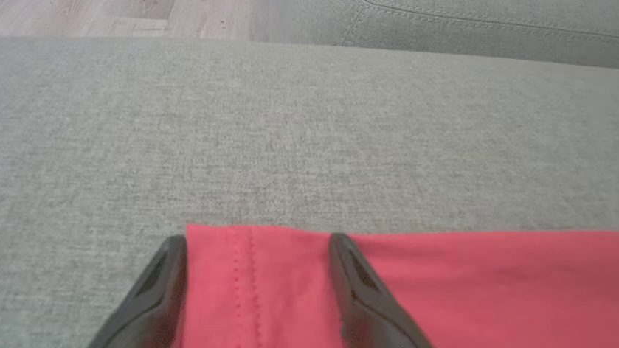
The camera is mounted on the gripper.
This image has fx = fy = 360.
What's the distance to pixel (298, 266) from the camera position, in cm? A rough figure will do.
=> 10 centimeters
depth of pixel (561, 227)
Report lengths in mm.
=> 125 millimeters
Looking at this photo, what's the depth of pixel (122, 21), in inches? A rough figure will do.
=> 36 inches
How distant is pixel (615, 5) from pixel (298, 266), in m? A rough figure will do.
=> 0.47 meters
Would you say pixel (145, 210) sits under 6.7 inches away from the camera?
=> yep
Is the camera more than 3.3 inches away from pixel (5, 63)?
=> yep
